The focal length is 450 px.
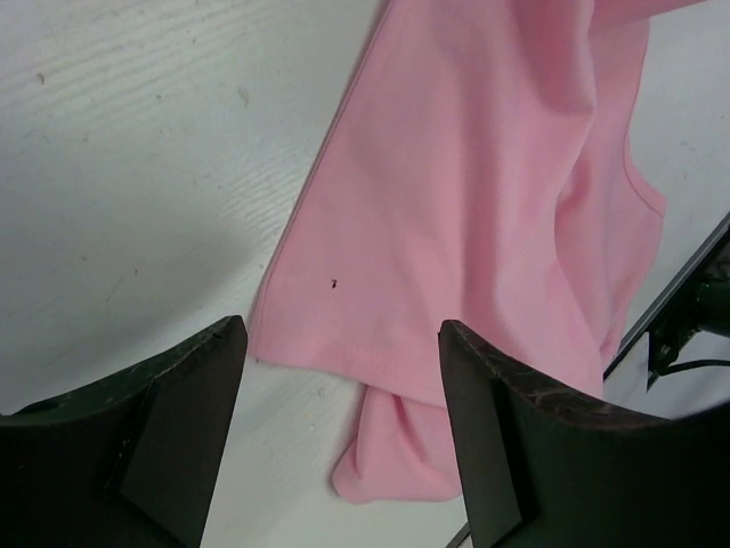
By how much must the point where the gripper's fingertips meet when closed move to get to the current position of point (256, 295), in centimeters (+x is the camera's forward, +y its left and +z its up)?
(5.9, 4.1, 0.9)

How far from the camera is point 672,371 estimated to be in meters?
0.53

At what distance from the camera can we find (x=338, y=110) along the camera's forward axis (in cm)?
21.1

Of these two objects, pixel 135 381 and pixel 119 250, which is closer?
pixel 135 381

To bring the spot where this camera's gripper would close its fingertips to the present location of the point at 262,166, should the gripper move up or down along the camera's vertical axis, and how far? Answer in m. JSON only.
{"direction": "up", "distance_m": 0.066}

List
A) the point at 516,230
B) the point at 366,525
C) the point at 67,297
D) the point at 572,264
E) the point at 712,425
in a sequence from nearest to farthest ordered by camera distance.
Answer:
the point at 712,425
the point at 67,297
the point at 516,230
the point at 366,525
the point at 572,264

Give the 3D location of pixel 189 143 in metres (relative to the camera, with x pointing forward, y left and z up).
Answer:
(0.177, 0.066, 0.053)

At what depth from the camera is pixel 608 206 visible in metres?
0.34

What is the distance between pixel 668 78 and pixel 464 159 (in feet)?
0.88

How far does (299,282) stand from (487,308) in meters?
0.12

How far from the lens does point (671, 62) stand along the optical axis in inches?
14.79

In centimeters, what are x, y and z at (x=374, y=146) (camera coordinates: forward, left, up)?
(22.4, -0.9, 6.6)

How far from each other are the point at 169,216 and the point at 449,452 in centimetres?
22.9

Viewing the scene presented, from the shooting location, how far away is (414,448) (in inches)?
11.12

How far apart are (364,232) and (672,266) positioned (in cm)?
41.6

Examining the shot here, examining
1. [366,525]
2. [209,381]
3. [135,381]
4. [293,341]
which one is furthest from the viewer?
[366,525]

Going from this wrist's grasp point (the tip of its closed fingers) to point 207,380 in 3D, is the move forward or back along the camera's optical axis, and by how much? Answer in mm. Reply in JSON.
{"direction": "back", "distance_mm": 34}

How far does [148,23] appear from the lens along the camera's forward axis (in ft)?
0.52

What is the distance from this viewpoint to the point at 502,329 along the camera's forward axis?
0.27 metres

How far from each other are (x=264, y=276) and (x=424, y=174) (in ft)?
0.34

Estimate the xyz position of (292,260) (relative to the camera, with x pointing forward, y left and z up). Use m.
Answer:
(0.214, 0.030, 0.008)

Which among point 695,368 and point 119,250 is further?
point 695,368

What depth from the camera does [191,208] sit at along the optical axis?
182 millimetres

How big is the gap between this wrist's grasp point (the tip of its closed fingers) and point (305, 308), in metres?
0.08

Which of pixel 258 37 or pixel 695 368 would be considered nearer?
pixel 258 37

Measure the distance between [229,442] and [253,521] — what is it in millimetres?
54

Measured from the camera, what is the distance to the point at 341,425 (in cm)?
25.7
